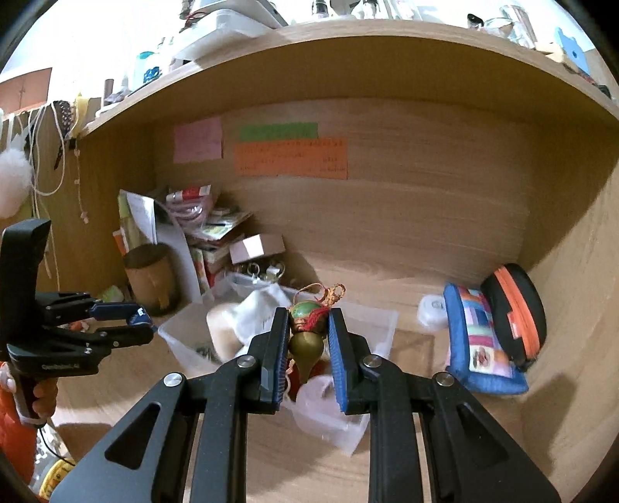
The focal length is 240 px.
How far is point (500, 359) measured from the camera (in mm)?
199

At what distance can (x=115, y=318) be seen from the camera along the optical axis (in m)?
0.181

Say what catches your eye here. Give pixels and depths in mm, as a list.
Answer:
- blue pouch (480, 341): 224 mm

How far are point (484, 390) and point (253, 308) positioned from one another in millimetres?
292

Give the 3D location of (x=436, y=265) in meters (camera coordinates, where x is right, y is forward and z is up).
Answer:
(0.216, 0.354, -0.012)

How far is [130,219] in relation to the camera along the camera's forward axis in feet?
1.188

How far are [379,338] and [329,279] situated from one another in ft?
0.551

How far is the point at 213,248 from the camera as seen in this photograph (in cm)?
39.1

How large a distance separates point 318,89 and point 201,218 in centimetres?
27.7

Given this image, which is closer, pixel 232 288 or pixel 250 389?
pixel 250 389

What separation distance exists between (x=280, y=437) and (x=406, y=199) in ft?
1.173

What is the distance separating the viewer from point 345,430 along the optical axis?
150 mm

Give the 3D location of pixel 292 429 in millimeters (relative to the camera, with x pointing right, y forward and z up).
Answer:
(-14, 211, -186)

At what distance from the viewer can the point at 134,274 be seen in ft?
1.046

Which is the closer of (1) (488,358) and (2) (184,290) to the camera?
(1) (488,358)

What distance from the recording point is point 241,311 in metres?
0.249

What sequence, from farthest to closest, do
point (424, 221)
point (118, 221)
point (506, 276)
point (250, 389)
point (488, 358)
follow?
point (118, 221) → point (424, 221) → point (506, 276) → point (488, 358) → point (250, 389)

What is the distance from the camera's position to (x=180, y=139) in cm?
42.2
